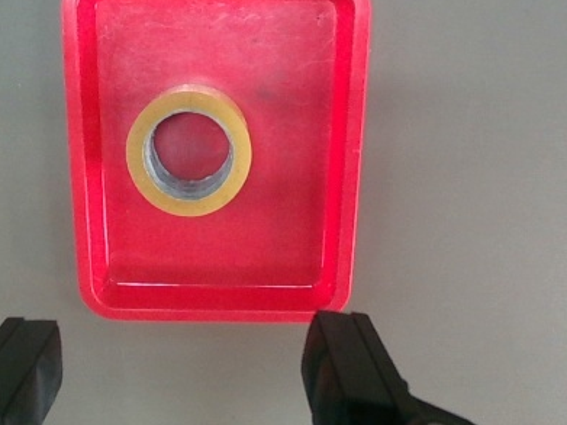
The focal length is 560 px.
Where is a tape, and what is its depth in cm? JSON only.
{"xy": [184, 197], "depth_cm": 50.7}
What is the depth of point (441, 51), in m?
0.51
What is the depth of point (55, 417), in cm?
62.2
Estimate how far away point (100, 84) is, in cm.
52.6
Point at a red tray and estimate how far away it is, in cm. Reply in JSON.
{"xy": [258, 45], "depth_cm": 51.3}
